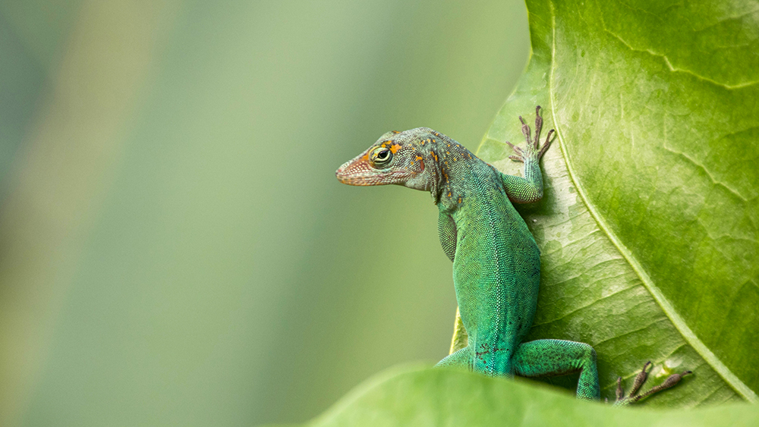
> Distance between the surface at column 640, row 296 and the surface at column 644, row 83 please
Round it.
1 inch
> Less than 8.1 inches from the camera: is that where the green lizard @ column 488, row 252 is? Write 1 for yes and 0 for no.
1
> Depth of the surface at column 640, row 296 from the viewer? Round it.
4 inches
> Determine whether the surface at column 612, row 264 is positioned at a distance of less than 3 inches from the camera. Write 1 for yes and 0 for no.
0
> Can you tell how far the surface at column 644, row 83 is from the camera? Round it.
3 inches
